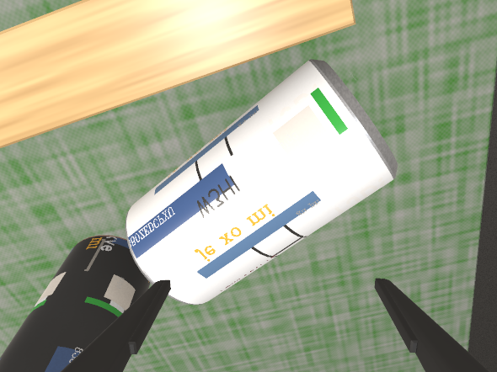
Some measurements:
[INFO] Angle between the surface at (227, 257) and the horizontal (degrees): 6
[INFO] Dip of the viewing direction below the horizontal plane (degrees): 62
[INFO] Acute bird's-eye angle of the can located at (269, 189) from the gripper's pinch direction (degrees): 38
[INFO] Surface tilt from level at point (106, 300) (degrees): 90
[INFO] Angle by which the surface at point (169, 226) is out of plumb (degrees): 48
